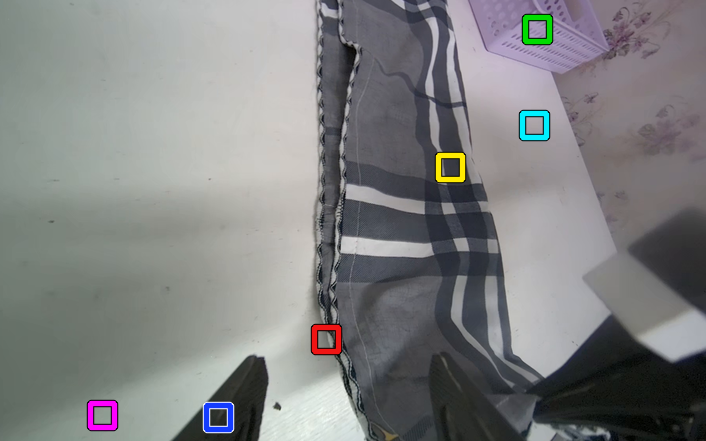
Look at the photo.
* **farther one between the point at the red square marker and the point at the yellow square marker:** the point at the yellow square marker
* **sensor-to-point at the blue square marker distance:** 0.07 metres
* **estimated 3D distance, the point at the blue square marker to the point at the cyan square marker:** 0.57 metres
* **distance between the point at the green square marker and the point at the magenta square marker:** 0.61 metres
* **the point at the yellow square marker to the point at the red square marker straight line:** 0.22 metres
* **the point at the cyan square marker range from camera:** 0.46 metres
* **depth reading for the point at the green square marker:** 0.40 metres
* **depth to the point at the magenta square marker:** 0.13 metres
